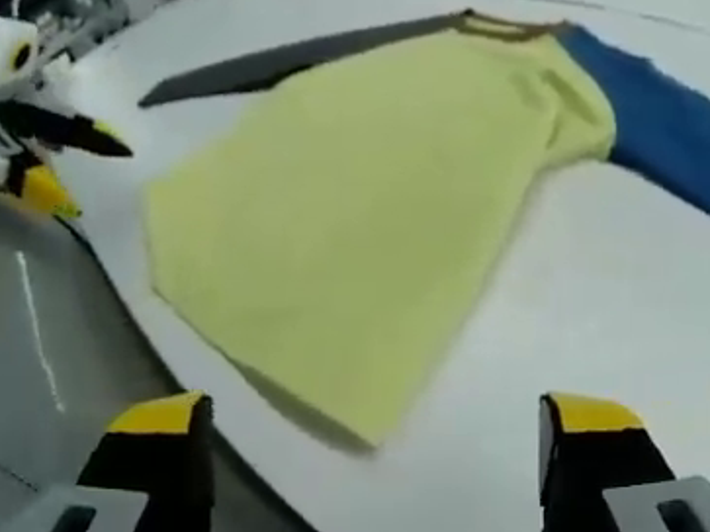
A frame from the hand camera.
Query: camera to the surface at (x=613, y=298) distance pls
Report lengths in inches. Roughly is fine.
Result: About 7in from the camera.
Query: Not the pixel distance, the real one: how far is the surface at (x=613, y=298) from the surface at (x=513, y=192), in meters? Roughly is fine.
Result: I get 0.08m.
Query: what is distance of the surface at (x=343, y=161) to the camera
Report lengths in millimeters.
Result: Close to 288mm.
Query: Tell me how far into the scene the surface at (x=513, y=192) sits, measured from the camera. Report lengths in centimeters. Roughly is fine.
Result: It's 22cm away.
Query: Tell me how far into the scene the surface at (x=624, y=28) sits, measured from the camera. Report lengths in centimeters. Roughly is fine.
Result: About 32cm.
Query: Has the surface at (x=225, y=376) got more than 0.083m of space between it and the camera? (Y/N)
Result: Y
